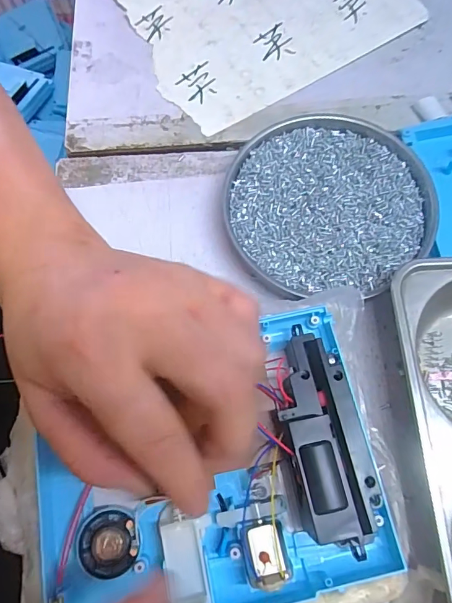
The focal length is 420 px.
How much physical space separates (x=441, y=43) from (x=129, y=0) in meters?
0.27

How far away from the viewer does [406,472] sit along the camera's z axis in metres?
0.24

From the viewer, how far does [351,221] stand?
0.938 ft

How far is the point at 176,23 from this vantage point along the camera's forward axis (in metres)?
0.35

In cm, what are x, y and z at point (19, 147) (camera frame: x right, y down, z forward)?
(-10.9, -8.1, 22.2)

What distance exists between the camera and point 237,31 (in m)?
0.35

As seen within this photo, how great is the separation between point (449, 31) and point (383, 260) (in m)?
0.23

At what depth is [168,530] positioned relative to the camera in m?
0.20

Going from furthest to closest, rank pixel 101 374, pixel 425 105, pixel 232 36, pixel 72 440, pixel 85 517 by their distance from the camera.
pixel 232 36 → pixel 425 105 → pixel 85 517 → pixel 72 440 → pixel 101 374

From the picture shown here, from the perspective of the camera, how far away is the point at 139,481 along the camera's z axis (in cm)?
16.4

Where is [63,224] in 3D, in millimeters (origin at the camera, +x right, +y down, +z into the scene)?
(-79, -37, 204)

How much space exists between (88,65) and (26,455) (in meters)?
0.30

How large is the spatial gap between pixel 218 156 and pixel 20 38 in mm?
836

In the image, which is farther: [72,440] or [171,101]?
[171,101]

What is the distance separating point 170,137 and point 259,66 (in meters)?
0.10

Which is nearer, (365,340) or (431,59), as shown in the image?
(365,340)

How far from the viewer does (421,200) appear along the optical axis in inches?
11.10

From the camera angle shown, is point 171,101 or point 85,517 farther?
point 171,101

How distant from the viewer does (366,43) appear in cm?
34.1

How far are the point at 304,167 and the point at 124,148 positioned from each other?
13.6cm

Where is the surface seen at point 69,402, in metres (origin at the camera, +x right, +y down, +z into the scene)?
(-0.064, 0.041, 0.172)

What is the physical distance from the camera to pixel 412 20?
347 mm

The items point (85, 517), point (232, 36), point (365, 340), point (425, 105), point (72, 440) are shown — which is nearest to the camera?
point (72, 440)
